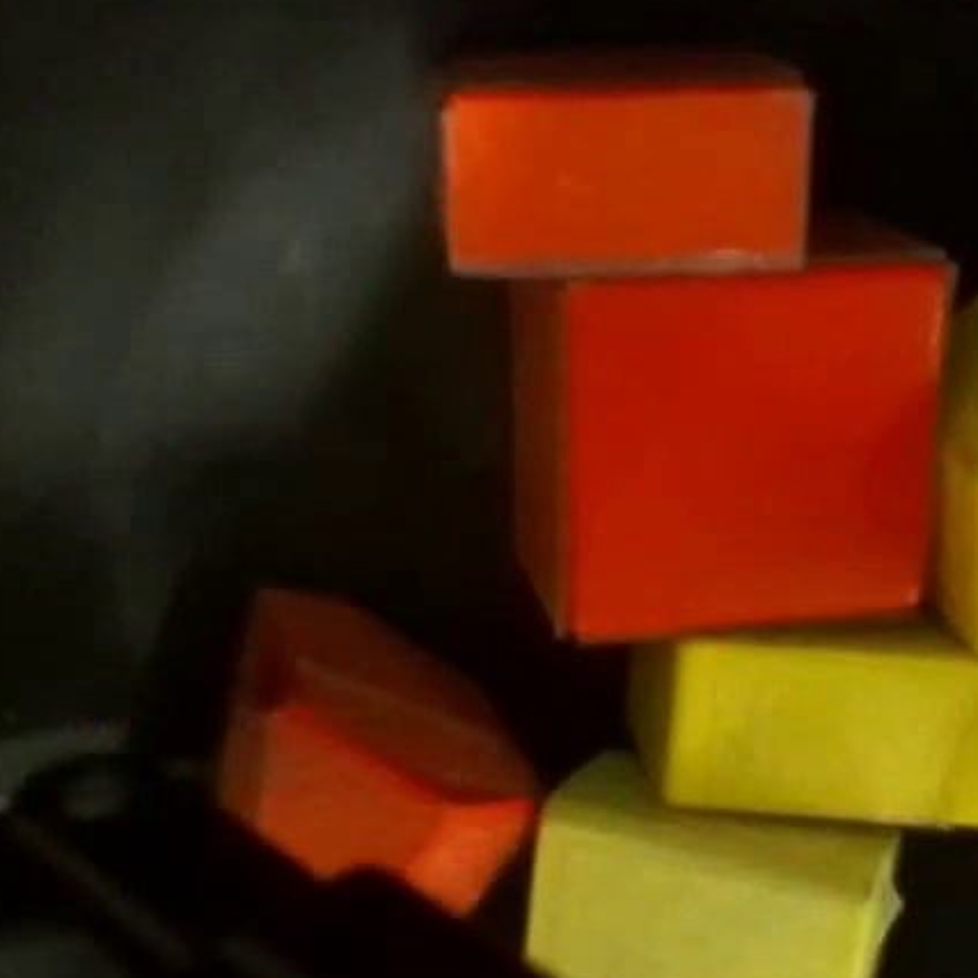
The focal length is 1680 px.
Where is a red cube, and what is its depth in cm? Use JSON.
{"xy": [756, 454], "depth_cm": 15.5}
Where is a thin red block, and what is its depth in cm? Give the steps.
Position in the image: (628, 182)
Opposite edges: (437, 171), (808, 161)
Size in the image = √((808 - 437)² + (171 - 161)²) = 371 px
Real size ≈ 3.2 cm
Distance from the camera = focal length × real size / size in the image = 1680 × 3.2 / 371 = 14.5 cm
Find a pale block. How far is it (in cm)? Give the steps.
Position in the image: (711, 894)
Opposite edges: (533, 860), (875, 961)
Size in the image = √((875 - 533)² + (961 - 860)²) = 357 px
Real size ≈ 3.4 cm
Distance from the camera = focal length × real size / size in the image = 1680 × 3.4 / 357 = 16.0 cm
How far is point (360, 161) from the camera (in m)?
0.175
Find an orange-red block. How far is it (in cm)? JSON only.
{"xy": [379, 777], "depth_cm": 15.9}
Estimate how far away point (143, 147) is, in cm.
16.5
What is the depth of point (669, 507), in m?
0.156
